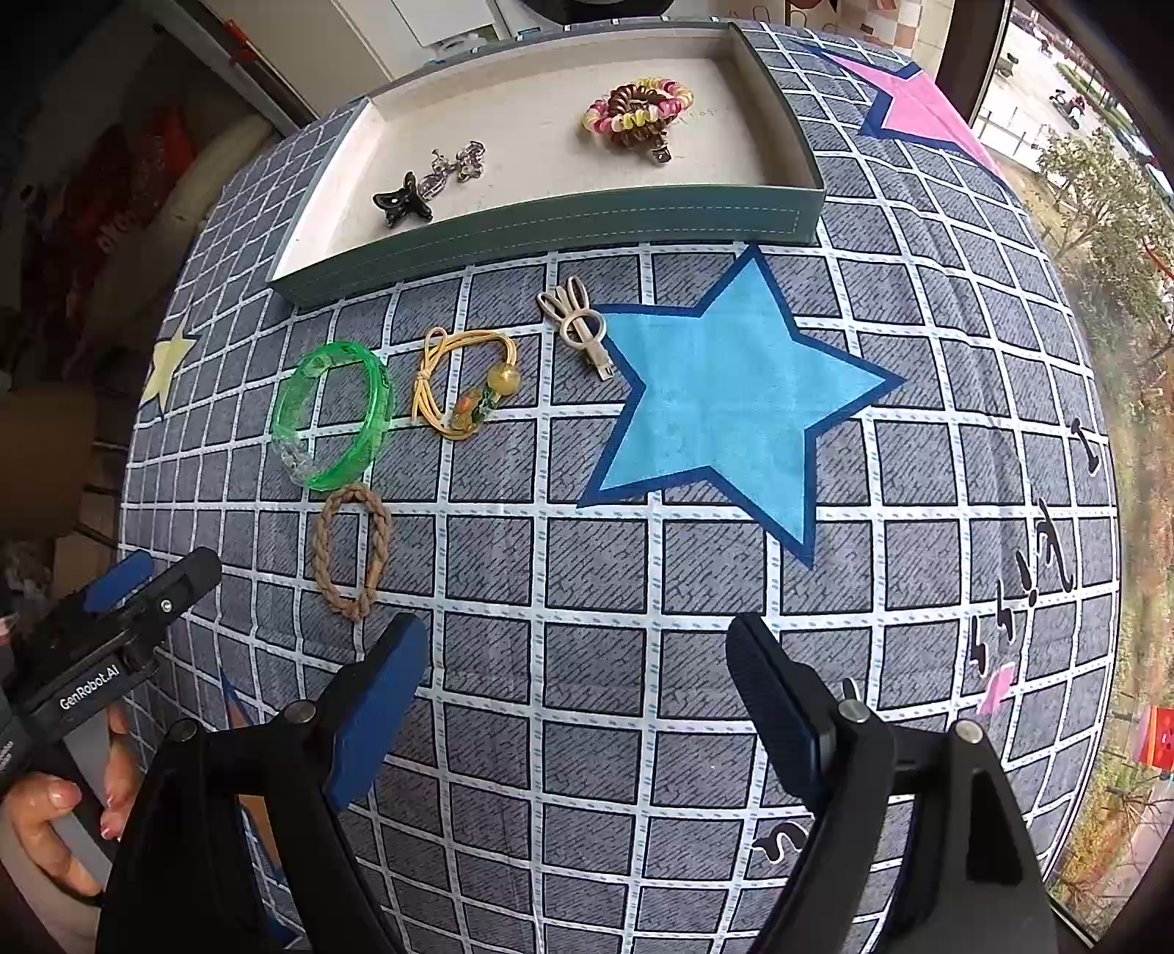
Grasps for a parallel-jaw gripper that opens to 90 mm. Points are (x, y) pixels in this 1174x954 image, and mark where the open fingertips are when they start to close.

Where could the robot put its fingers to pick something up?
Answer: [[462, 481], [527, 301]]

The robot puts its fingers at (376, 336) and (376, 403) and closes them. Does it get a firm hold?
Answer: No

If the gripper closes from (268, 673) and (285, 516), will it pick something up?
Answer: No

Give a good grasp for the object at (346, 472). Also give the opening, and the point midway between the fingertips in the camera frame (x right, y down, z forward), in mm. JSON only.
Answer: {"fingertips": [[318, 618], [333, 450]], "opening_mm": 82, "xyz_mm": [-120, 16, 192]}

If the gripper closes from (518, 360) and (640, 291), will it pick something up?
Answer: No

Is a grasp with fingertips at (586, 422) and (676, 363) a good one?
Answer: No

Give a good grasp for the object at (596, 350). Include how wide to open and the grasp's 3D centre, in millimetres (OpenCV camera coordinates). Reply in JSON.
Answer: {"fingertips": [[546, 363], [631, 311]], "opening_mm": 41, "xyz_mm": [6, -66, 175]}

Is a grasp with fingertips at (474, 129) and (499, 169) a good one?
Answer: No

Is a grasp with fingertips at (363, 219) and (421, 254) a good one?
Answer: No

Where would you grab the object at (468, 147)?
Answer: [[399, 181], [473, 197]]

